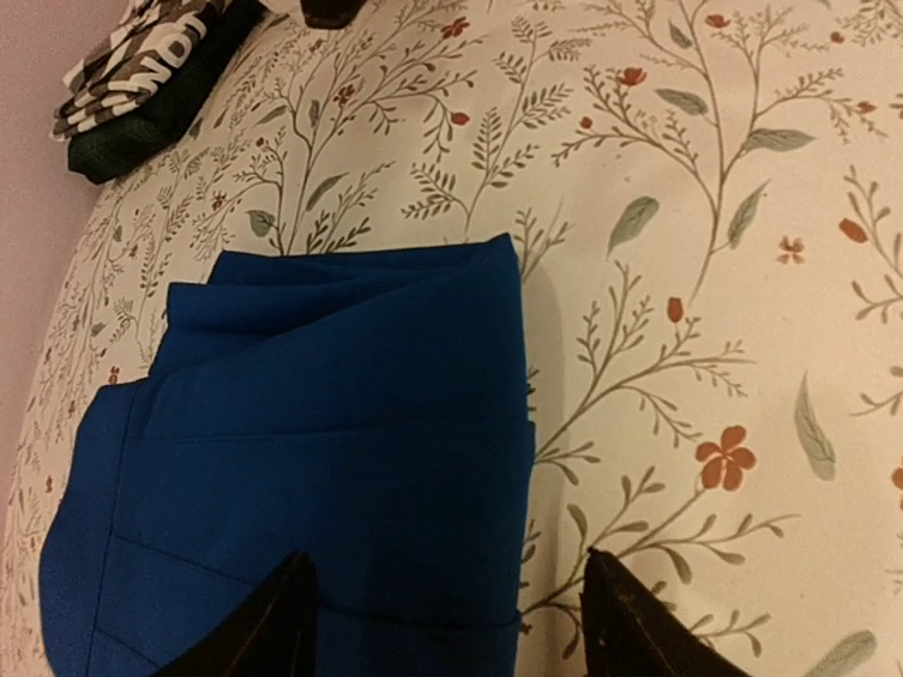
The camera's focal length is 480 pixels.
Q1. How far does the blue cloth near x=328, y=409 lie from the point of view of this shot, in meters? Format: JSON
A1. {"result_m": 0.137}

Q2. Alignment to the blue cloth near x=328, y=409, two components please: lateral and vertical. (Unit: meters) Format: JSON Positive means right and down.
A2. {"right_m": -0.036, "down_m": -0.008}

